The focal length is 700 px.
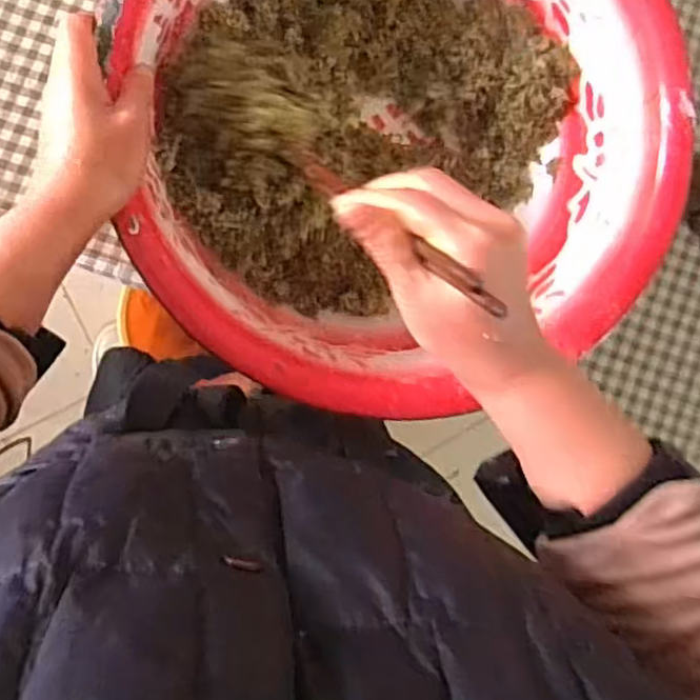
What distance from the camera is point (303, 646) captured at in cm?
23.4

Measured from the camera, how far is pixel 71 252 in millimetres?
365

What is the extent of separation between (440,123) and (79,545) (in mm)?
419

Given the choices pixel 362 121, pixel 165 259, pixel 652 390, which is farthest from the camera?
pixel 652 390

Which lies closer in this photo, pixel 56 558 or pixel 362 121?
pixel 56 558

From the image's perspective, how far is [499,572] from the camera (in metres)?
0.291

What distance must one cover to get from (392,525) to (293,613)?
0.069 m

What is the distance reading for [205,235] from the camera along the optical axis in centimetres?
49.6

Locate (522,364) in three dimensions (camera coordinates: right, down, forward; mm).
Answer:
(81, 3, 351)

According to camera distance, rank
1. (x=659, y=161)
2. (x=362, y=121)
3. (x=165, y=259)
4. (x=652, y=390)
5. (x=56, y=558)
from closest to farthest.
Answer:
(x=56, y=558) < (x=165, y=259) < (x=659, y=161) < (x=362, y=121) < (x=652, y=390)

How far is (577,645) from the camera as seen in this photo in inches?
10.16

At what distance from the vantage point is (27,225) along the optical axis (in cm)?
34.7

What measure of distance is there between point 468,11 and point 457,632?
1.506 feet

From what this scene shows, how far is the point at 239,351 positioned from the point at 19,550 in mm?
216

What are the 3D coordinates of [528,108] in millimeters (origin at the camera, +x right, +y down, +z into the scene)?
(140, -192, 538)

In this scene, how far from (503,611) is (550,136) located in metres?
0.404

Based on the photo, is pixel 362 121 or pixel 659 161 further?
pixel 362 121

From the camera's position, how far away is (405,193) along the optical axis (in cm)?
34.3

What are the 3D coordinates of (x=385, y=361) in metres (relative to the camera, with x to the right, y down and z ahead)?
(0.022, 0.003, 0.490)

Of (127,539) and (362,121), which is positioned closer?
(127,539)

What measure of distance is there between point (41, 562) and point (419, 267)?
0.203 m

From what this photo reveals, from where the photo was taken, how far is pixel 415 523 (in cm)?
31.0

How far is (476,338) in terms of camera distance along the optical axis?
1.130 ft
